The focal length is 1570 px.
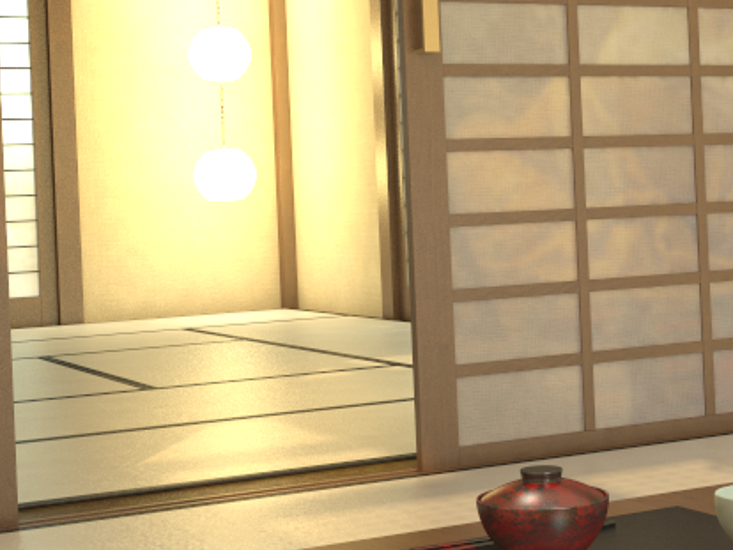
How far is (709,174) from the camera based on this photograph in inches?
160

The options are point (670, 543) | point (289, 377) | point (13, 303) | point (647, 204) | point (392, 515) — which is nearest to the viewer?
point (670, 543)

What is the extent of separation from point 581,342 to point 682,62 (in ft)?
2.57

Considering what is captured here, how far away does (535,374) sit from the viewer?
3857mm

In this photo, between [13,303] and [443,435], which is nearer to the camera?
[443,435]

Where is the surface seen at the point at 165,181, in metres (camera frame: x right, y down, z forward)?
(-1.23, -0.58, 9.70)

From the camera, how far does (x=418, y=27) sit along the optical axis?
369cm

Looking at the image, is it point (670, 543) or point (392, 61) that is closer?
point (670, 543)

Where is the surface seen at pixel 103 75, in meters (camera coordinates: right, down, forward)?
(-1.58, -1.21, 9.52)

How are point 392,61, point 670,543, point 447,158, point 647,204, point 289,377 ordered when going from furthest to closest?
point 392,61 > point 289,377 > point 647,204 > point 447,158 > point 670,543

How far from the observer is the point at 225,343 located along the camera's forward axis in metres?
7.53

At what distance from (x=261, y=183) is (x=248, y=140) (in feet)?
0.92

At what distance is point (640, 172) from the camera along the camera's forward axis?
13.0 ft

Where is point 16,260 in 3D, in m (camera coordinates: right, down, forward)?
(-2.04, -0.09, 9.36)

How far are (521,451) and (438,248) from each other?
0.55m

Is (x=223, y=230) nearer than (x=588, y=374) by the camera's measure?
No

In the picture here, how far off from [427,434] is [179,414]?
146 cm

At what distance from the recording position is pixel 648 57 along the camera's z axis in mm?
3978

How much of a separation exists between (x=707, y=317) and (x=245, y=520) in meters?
1.45

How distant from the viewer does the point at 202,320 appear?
917 cm

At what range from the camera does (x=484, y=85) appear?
378 centimetres

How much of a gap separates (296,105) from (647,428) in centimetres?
614

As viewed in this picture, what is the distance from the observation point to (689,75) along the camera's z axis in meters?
4.03
